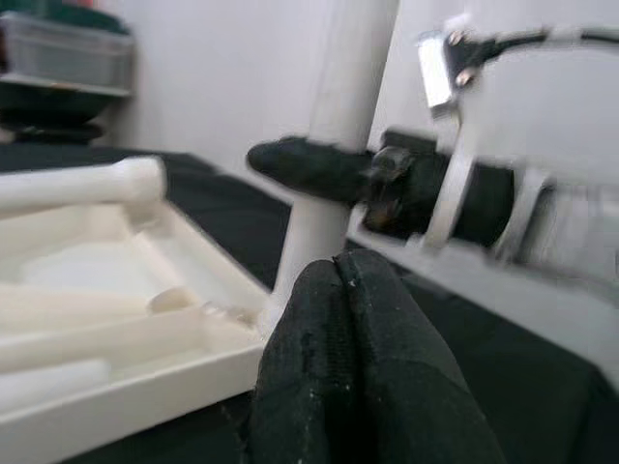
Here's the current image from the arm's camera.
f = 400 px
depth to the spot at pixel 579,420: 12 inches
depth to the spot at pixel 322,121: 8 inches
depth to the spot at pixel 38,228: 14 inches
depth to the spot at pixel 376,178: 8 inches
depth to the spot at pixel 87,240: 15 inches
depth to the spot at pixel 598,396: 13 inches
